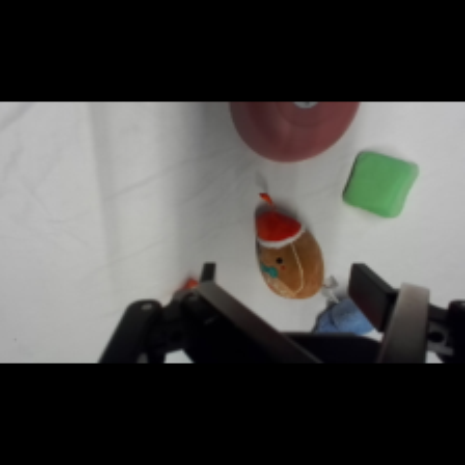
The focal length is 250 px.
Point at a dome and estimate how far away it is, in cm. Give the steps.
Position in the image: (293, 127)
Opposite edges: (237, 131), (343, 131)
Span in the image = 343 - 237 = 106 px
Real span: about 13.6 cm
Distance from the camera = focal length * real span / span in the image = 250 * 13.6 / 106 = 32.1 cm
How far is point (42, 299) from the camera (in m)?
0.414
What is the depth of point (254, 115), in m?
0.300
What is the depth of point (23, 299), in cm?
41.1
